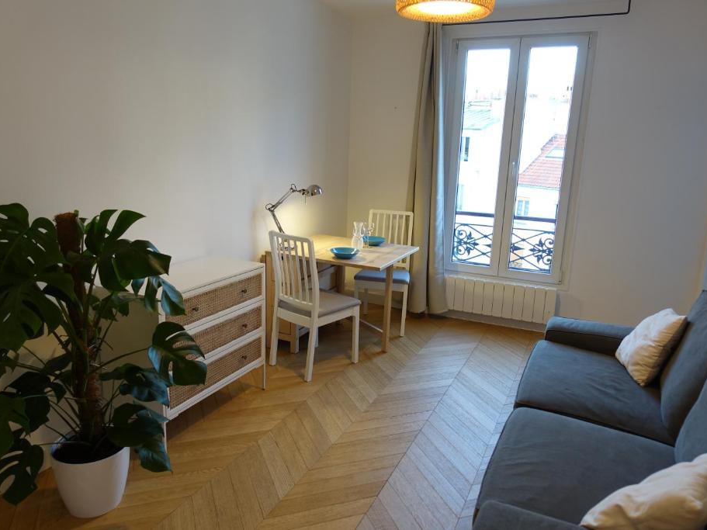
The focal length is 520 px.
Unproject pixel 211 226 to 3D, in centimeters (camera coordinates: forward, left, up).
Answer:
(321, 89, 24)

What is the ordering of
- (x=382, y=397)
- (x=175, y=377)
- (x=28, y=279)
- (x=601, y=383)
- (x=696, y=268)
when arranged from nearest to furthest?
(x=28, y=279) → (x=175, y=377) → (x=601, y=383) → (x=382, y=397) → (x=696, y=268)

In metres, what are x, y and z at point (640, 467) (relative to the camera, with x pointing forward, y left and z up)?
(1.74, -0.96, -0.68)

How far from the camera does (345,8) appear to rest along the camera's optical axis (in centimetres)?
423

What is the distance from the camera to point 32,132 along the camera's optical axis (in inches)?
84.3

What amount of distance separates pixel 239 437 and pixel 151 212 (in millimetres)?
1286

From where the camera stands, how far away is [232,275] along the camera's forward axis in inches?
106

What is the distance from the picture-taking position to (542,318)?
4.22m

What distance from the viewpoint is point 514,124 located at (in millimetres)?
4158

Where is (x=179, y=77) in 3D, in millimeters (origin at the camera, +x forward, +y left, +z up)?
(2841, 965, 1041)

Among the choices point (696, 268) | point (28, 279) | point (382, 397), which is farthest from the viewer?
point (696, 268)

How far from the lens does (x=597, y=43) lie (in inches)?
150

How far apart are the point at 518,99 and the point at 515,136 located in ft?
0.94

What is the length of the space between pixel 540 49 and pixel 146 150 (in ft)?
9.97

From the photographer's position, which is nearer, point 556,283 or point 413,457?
point 413,457

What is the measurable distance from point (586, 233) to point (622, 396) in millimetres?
2112

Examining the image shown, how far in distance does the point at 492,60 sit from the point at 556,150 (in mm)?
889

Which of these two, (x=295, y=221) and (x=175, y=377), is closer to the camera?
(x=175, y=377)

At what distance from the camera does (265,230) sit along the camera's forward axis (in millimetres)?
3735

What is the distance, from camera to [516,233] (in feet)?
14.3

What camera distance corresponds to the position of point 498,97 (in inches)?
165

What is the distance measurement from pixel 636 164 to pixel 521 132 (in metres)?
0.87

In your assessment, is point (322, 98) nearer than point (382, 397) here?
No
